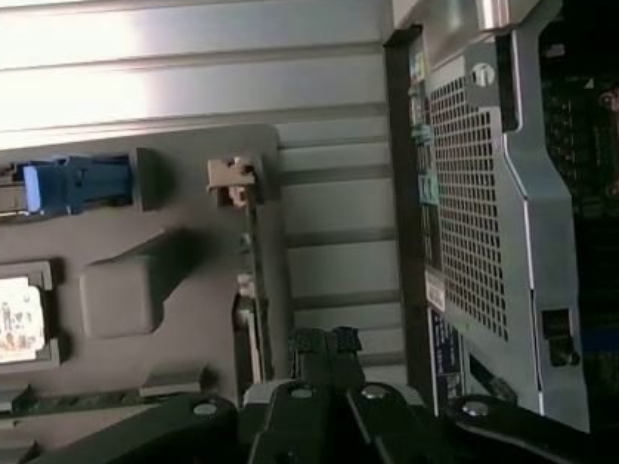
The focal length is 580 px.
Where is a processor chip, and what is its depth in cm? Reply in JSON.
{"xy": [8, 318], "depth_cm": 34.4}
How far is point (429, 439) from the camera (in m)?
0.087
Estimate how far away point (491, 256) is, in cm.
24.0
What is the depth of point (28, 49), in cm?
37.0
